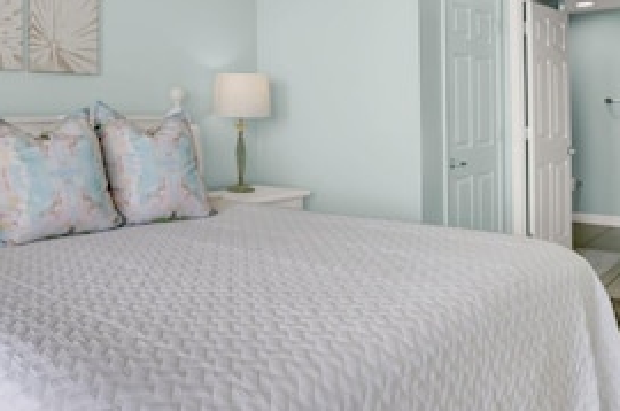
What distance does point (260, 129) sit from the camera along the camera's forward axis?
420cm

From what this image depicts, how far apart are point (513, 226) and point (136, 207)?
2.95 metres

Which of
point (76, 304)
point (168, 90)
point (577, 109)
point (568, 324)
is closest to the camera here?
point (76, 304)

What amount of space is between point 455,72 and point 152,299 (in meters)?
2.96

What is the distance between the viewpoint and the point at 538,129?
472 centimetres

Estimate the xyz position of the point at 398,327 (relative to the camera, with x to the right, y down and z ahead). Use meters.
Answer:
(0.17, 0.24, 1.43)

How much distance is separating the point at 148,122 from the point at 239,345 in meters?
2.28

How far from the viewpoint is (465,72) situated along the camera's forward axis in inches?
161

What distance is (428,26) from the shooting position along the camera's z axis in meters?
3.64

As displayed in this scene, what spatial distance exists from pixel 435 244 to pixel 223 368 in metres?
1.24

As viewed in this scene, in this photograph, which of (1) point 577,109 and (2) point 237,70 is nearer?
(2) point 237,70

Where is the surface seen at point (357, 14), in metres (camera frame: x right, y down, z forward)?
(0.26, -1.13, 3.71)

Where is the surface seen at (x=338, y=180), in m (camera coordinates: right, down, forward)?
(0.15, -0.17, 3.94)

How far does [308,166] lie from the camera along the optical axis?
404 cm

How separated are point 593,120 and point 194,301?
6.85m

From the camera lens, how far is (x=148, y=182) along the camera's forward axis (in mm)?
2501

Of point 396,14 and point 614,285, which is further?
point 614,285

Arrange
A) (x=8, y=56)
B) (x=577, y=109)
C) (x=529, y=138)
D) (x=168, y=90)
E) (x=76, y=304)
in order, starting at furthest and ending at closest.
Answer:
(x=577, y=109) > (x=529, y=138) > (x=168, y=90) > (x=8, y=56) > (x=76, y=304)

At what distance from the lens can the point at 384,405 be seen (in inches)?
49.5

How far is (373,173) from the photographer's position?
12.5 ft

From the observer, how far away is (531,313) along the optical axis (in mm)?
1840

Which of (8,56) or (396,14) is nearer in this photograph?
(8,56)

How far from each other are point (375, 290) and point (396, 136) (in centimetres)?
212
